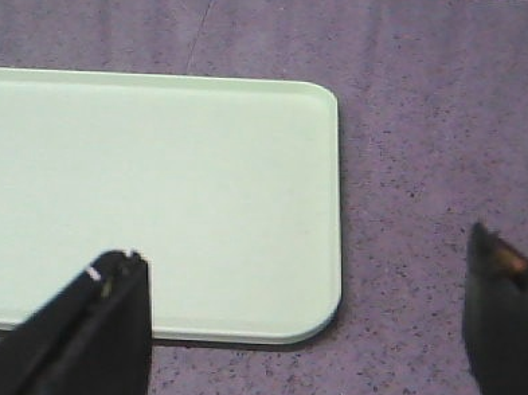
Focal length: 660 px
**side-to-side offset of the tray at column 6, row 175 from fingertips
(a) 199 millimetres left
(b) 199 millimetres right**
a

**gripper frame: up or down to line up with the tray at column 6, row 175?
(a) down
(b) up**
a

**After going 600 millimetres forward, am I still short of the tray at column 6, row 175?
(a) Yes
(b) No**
b

